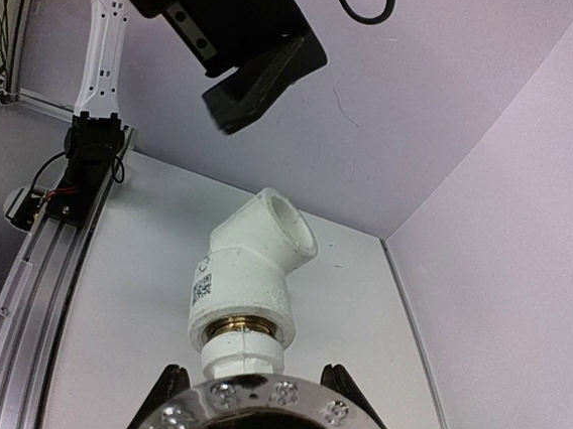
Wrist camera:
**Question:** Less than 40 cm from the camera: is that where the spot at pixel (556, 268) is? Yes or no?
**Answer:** no

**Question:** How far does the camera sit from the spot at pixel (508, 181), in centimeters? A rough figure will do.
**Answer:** 73 cm

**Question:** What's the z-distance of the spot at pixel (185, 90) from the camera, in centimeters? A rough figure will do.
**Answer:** 64 cm

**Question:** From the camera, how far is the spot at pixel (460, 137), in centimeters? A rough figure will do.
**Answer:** 82 cm

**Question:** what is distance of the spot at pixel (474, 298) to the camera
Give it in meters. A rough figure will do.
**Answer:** 0.71 m

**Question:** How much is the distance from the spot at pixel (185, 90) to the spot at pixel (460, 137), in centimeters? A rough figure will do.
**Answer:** 68 cm

